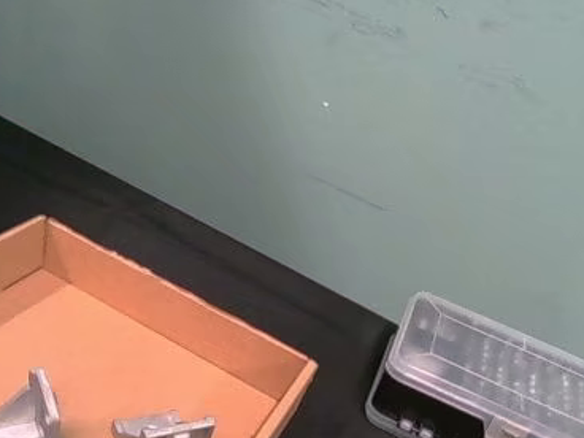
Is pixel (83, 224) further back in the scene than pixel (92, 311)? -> Yes
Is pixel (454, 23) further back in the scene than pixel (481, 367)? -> Yes
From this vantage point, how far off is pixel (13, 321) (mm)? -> 361 millimetres
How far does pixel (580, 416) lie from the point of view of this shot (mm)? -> 367 millimetres
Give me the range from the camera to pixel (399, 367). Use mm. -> 360 millimetres
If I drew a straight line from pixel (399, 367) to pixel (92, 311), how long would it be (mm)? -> 193 millimetres
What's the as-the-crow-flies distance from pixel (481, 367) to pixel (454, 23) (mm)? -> 390 millimetres
